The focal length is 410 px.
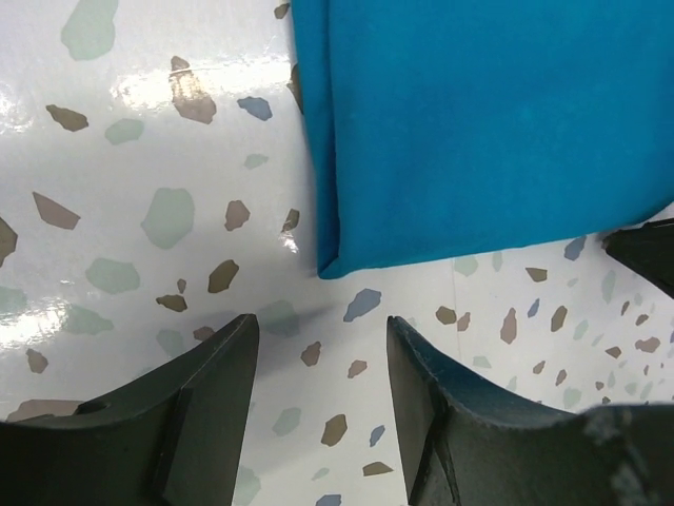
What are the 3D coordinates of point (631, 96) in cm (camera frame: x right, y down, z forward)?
(13.8, -7.7, 19.4)

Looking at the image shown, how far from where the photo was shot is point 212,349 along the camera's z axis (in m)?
0.11

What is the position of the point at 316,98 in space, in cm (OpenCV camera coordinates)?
(-1.0, -5.5, 14.4)

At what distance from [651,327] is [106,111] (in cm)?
34.2

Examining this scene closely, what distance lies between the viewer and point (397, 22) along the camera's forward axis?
0.14 metres

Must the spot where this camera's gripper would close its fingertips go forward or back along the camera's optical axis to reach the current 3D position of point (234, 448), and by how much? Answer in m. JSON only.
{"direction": "back", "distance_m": 0.033}

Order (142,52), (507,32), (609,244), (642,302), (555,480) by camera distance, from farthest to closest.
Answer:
(642,302) > (609,244) > (507,32) > (142,52) > (555,480)

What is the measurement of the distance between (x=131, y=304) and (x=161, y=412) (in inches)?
3.18

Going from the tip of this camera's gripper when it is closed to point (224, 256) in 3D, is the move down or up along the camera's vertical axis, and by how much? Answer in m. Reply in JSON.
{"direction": "up", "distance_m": 0.024}

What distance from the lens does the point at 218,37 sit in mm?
130

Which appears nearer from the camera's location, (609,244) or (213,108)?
(213,108)

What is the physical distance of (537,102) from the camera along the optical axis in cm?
17.4

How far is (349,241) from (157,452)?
10.1 cm

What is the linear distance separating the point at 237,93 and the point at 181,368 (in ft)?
0.30

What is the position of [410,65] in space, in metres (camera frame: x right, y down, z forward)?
(0.024, -0.069, 0.149)

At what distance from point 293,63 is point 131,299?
0.322ft

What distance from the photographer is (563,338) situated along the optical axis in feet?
0.80

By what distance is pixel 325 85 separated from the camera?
144 millimetres

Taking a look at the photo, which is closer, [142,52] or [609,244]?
[142,52]

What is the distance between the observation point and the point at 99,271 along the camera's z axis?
0.13 m

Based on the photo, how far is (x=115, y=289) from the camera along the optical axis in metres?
0.14

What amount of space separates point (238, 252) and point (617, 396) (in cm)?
28.7

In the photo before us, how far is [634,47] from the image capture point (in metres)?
0.19

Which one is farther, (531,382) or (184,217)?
(531,382)

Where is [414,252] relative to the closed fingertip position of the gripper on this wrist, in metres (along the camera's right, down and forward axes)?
(0.037, -0.026, 0.020)

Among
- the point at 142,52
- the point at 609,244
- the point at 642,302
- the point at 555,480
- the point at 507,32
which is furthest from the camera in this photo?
the point at 642,302

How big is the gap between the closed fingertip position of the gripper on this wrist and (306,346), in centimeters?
2.7
